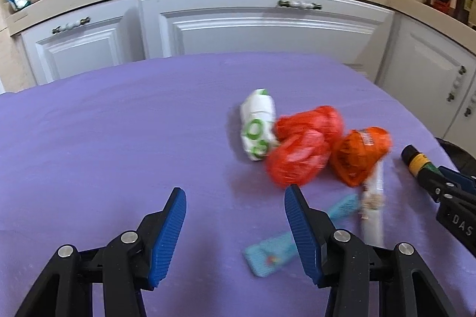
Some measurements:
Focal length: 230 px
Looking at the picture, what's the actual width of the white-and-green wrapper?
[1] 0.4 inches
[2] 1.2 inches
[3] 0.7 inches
2
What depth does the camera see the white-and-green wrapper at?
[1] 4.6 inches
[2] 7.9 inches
2
